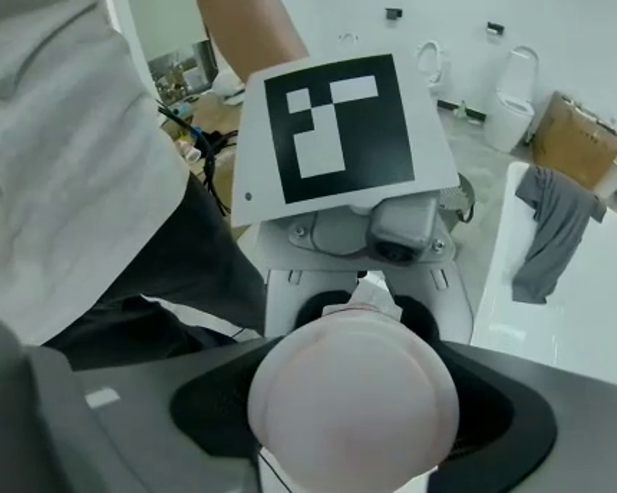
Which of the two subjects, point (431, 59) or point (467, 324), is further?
point (431, 59)

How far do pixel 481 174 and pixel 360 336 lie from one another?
6.105ft

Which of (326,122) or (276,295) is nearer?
(326,122)

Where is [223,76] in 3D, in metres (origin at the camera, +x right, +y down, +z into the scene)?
(-0.488, -0.861, 0.947)

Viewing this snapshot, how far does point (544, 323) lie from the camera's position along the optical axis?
55.5 centimetres

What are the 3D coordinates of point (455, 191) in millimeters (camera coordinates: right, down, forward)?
(738, -284, 909)

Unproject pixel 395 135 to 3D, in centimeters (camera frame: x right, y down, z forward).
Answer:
(2.8, -3.8, 6.4)

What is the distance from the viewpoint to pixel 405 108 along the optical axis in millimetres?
61

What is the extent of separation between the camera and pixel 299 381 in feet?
0.245

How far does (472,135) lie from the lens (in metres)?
1.568

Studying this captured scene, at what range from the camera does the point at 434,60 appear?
1439 millimetres

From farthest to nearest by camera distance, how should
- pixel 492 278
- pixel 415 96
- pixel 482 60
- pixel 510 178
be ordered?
pixel 482 60
pixel 510 178
pixel 492 278
pixel 415 96

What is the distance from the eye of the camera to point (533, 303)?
61.5 centimetres

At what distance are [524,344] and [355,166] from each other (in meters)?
1.065

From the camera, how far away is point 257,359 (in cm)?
9.0

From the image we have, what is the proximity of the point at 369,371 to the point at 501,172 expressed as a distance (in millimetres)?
2017

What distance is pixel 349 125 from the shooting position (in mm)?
68

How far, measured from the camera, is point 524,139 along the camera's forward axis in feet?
4.628

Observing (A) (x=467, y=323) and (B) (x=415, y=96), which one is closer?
(B) (x=415, y=96)

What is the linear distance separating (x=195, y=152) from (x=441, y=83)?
2.315 metres

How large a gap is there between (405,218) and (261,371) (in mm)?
79

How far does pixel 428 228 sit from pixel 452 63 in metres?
2.858

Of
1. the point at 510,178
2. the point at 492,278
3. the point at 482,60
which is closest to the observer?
the point at 492,278
